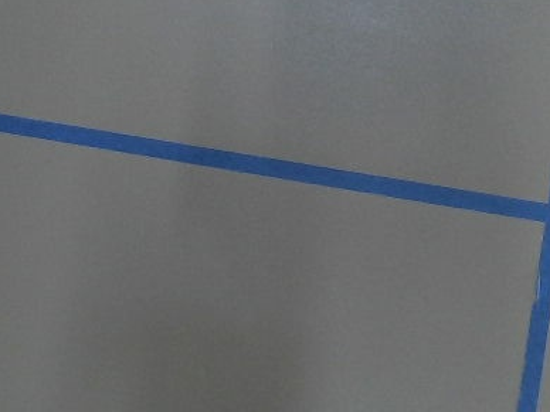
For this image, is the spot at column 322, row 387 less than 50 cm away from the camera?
Yes.
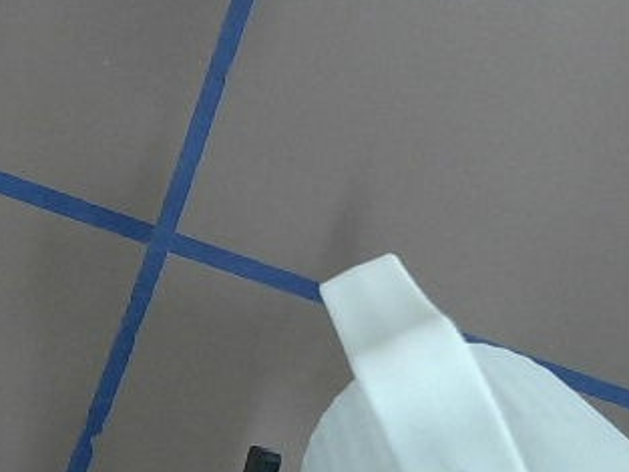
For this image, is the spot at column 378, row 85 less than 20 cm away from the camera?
No.
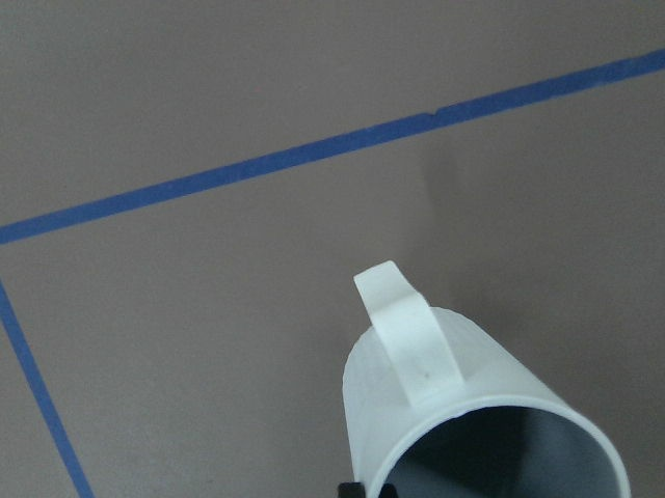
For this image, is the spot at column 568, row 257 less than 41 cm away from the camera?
Yes.
